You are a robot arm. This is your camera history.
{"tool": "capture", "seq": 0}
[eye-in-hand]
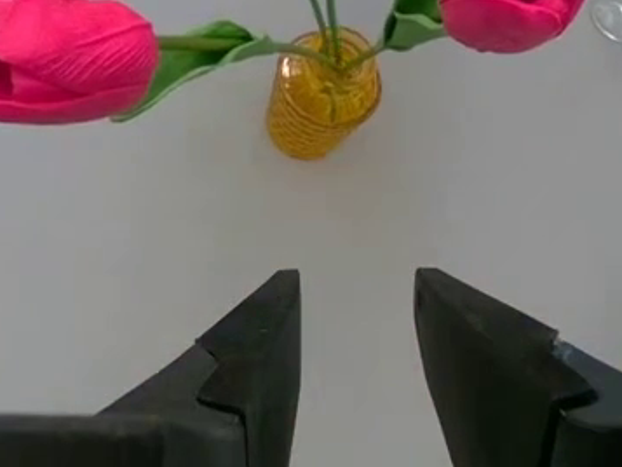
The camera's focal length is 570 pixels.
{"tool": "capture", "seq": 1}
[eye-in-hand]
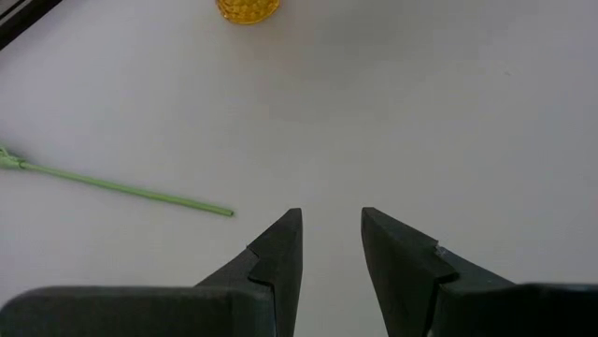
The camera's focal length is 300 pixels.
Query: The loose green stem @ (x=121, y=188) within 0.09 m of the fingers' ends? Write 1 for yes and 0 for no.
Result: 0
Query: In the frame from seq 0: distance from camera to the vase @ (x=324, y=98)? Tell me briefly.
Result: The camera is 0.361 m from the vase @ (x=324, y=98).
